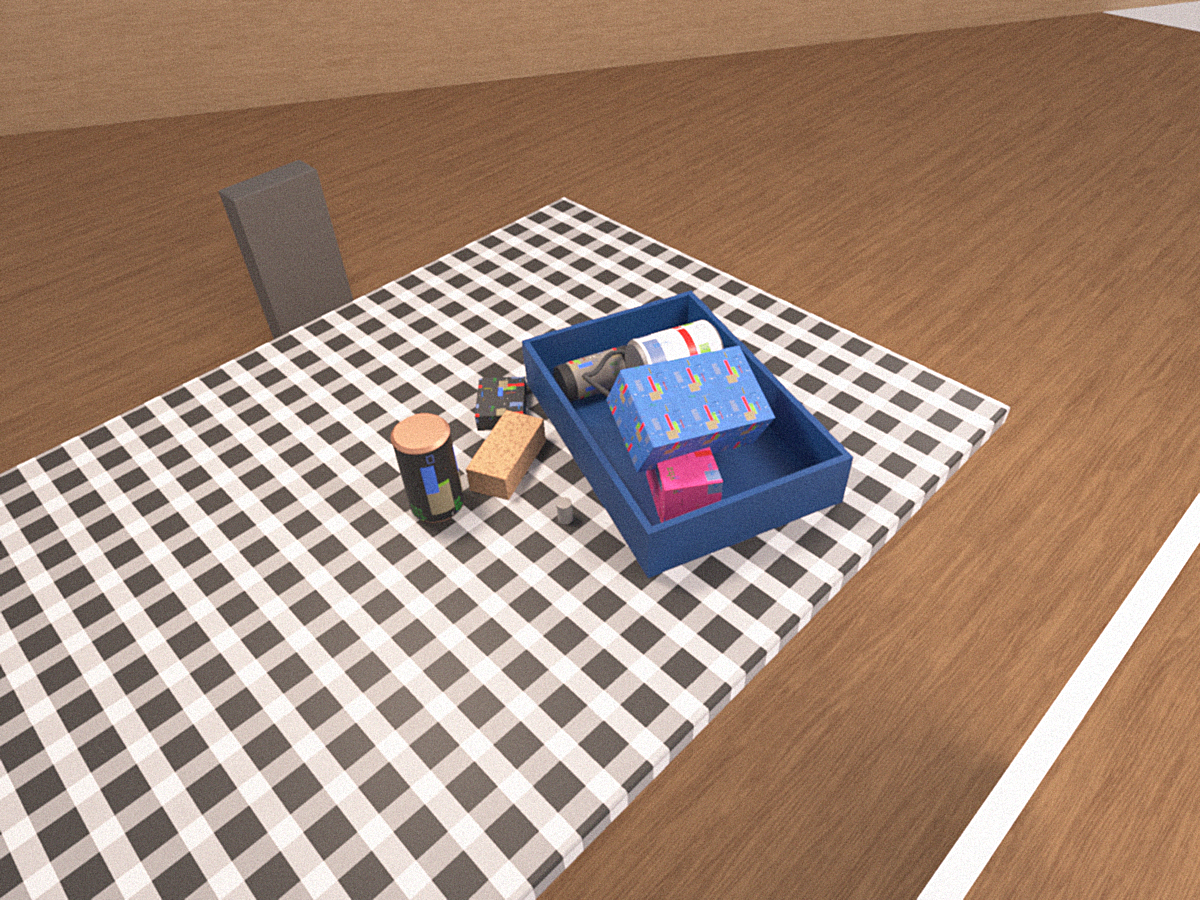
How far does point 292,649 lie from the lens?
89.0 cm

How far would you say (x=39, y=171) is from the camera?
3.409 metres

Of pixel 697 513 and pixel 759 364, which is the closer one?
pixel 697 513

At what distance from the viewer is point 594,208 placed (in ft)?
9.923

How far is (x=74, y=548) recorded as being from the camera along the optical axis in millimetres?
1002

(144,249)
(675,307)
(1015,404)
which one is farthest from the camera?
(144,249)

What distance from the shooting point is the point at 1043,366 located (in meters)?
2.302

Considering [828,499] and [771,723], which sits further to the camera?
[771,723]

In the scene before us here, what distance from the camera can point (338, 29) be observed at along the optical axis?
3.660m

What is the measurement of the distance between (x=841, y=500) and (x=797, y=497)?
3.04 inches

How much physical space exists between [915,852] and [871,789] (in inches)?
4.63

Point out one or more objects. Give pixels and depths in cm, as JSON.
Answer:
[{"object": "can", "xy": [428, 467], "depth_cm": 94.4}, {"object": "box", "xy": [506, 455], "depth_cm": 103.4}]

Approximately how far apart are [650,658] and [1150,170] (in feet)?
10.478

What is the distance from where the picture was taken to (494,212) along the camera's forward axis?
9.941 feet

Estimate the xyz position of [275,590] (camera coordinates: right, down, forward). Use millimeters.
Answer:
(-363, 157, 947)

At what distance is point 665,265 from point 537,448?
478 mm

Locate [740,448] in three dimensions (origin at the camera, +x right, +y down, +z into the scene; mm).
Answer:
(179, -2, 1079)

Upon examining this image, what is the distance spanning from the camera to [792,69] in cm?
389.9
